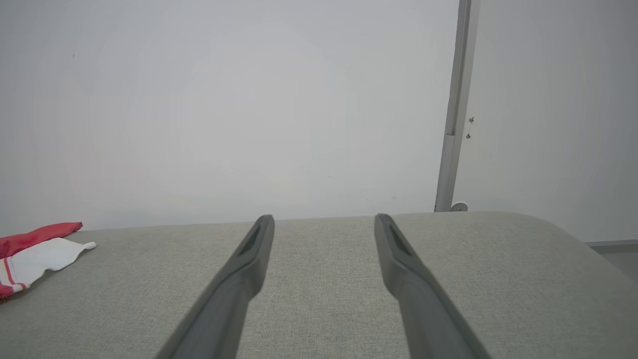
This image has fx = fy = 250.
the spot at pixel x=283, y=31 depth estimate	450 mm
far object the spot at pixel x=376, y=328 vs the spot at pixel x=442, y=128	The spot at pixel x=442, y=128
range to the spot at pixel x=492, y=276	277 mm
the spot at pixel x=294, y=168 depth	544 mm
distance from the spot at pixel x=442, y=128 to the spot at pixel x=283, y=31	360 mm
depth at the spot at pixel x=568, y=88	494 mm
